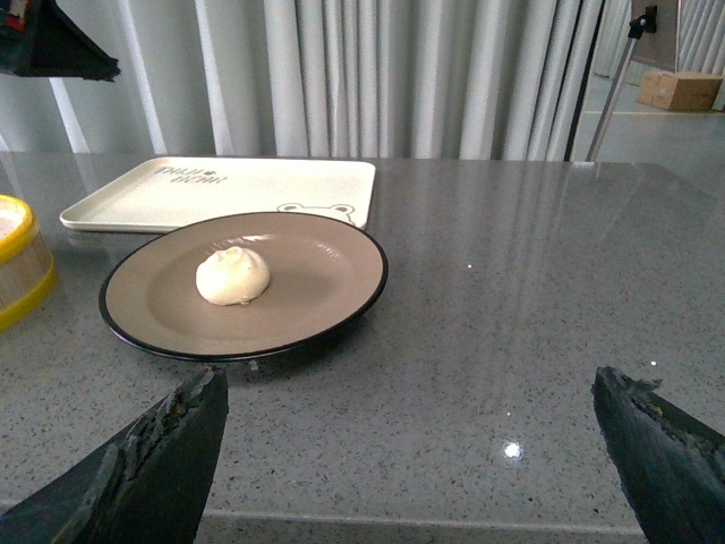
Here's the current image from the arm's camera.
How far do I shift left or right to line up with the beige plate seen at [329, 266]? 4 cm left
How far in front of the end effector tip, along its axis, is the yellow-rimmed steamer basket seen at [28, 274]? 27 cm
Relative to my fingertips, how far to the side is the yellow-rimmed steamer basket seen at [28, 274]? 30 cm left
Along the approach vector, what's the offset from the TCP to the beige plate seen at [329, 266]? 28 cm
